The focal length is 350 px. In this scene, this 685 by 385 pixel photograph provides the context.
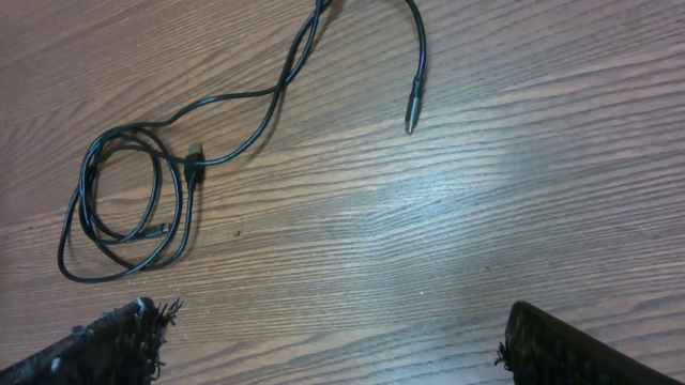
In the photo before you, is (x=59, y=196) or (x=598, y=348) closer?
(x=598, y=348)

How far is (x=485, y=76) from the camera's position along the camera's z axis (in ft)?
0.89

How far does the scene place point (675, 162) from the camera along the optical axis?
23.0cm

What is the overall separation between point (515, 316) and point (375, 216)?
0.20 metres

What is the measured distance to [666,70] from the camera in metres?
0.24

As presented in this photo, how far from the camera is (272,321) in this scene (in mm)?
301

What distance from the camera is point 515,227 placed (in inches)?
9.99

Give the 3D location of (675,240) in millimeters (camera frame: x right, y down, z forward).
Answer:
(220, 32, 225)

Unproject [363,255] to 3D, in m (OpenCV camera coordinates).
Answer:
(0.020, 0.053, 0.284)

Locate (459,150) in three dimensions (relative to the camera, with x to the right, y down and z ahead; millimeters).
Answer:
(94, -32, 271)

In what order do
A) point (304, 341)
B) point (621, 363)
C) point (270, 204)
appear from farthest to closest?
point (270, 204)
point (304, 341)
point (621, 363)

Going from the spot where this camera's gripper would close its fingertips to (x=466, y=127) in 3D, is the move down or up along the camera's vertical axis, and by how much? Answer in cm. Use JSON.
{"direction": "up", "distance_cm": 8.4}

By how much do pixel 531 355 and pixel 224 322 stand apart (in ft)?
0.94

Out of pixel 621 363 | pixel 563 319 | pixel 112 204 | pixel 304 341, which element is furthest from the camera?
pixel 112 204

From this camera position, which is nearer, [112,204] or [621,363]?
[621,363]

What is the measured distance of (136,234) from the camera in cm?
34.9

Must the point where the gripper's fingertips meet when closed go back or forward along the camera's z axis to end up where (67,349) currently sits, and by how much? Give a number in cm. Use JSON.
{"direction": "back", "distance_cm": 3.0}

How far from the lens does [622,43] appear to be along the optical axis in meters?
0.25

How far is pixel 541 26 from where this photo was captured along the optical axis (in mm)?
264

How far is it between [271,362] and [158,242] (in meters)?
0.16

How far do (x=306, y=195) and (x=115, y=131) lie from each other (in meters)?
0.23

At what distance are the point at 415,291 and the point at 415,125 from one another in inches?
5.21

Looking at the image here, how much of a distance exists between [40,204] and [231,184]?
0.848ft

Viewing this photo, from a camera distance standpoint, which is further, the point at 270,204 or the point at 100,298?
the point at 100,298

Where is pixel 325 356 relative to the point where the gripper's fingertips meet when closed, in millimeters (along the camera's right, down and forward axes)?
(-11, 101, 189)

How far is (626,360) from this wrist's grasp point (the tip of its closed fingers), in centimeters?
6.2

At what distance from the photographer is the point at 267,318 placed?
0.30m
